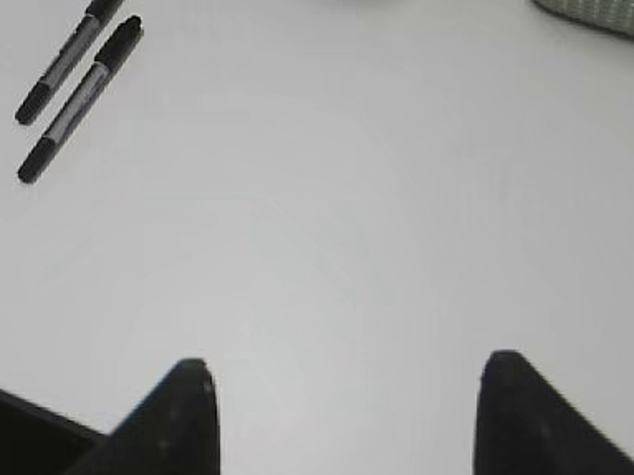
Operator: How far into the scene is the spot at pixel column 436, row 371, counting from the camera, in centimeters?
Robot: Somewhere near 36.1 centimeters.
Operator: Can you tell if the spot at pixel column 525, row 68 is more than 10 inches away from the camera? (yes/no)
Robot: Yes.
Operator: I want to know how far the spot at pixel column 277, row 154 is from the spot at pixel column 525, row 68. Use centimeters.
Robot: I get 15.8 centimeters.
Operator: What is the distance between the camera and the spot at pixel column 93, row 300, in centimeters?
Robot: About 39.2 centimeters.
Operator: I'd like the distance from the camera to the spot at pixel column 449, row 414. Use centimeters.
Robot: Approximately 34.9 centimeters.
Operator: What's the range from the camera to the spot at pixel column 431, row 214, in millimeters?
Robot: It's 414 millimeters away.
